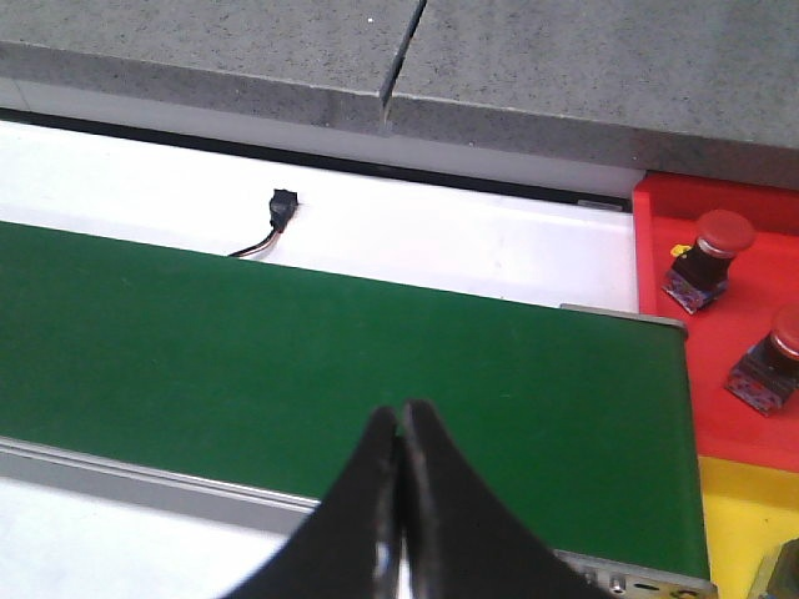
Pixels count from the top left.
> Figure out whether the red button at (x=725, y=230) lies left or right of the hand.
right
> How distant is the yellow tray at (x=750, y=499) from the gripper fingertips? [centimeters] A rough figure will do. Leave out the unit.
35
> How far should the end effector advance along its axis to be level with the red button at (x=725, y=230)? [centimeters] A rough figure will do. Leave out the unit.
31
